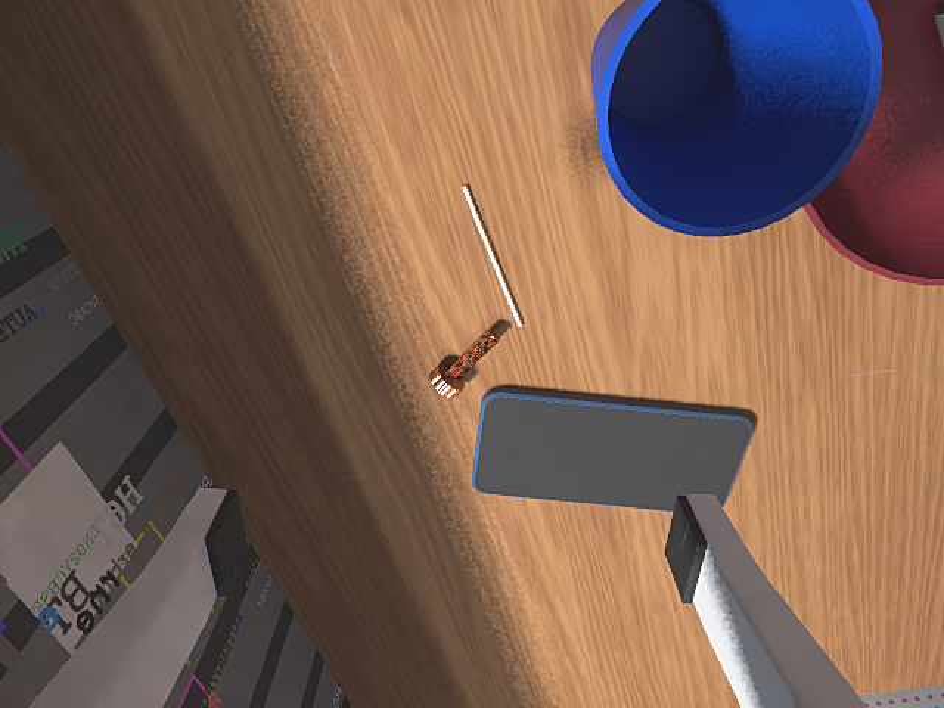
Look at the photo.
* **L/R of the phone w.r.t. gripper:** right
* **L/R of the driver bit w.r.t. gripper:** right
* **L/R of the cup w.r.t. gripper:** right
